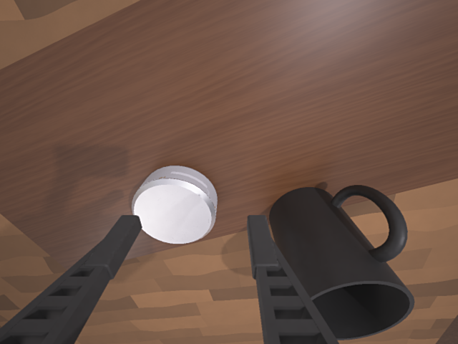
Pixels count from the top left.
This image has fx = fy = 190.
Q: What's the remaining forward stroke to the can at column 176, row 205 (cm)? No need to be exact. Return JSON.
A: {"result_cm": 7}
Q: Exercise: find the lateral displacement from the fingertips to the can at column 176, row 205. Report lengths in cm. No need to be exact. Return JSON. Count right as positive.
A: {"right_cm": -3}
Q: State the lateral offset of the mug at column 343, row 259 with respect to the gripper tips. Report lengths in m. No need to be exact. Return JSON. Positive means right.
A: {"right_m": 0.10}
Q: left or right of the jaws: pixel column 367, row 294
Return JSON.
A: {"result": "right"}
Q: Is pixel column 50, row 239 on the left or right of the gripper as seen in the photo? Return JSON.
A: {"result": "left"}
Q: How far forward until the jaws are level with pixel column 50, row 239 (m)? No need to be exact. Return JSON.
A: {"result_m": 0.11}
